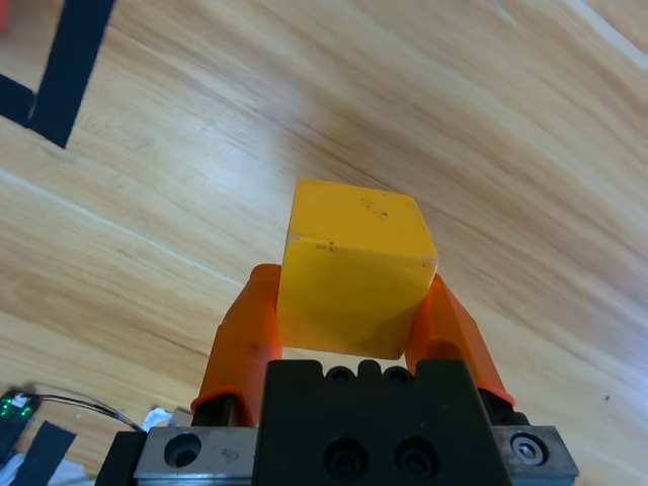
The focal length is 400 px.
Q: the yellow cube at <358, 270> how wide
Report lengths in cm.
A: The real width of the yellow cube at <358, 270> is roughly 4.1 centimeters.
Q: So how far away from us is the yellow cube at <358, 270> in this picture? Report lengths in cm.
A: From the lens, the yellow cube at <358, 270> is about 10.8 centimeters away.
